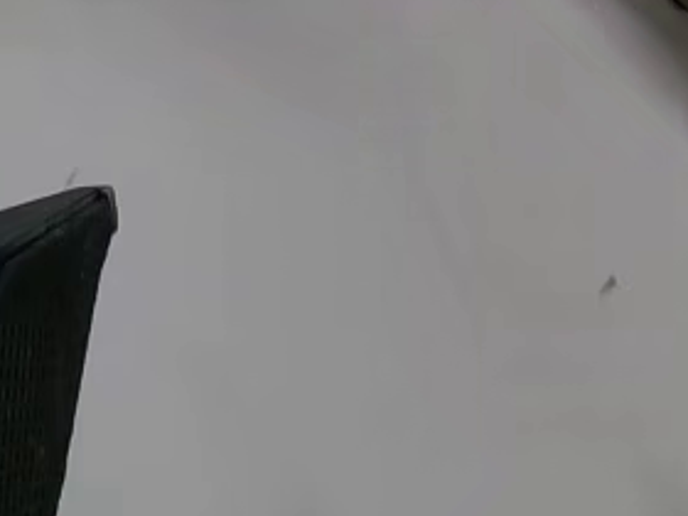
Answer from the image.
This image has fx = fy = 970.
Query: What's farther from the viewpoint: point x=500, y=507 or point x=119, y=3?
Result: point x=119, y=3
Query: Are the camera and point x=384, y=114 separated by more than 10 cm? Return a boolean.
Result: true
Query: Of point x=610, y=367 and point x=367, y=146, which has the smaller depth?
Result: point x=610, y=367
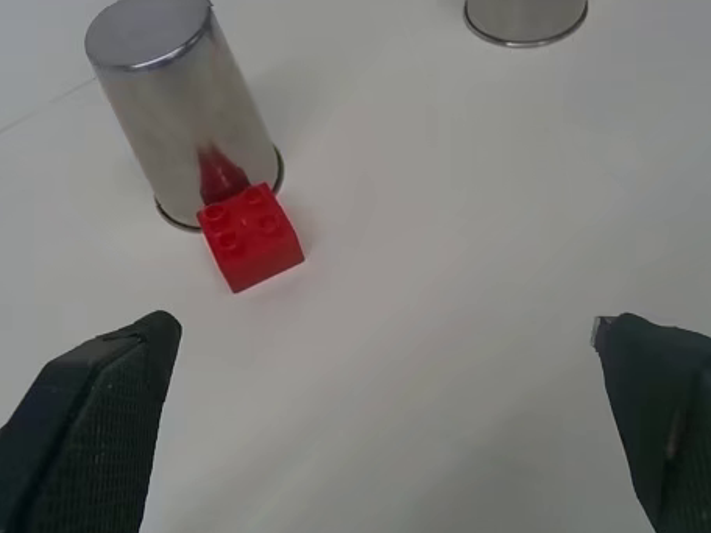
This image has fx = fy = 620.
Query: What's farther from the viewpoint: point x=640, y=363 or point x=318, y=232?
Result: point x=318, y=232
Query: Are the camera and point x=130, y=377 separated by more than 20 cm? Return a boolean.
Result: false
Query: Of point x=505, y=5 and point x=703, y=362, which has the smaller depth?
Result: point x=703, y=362
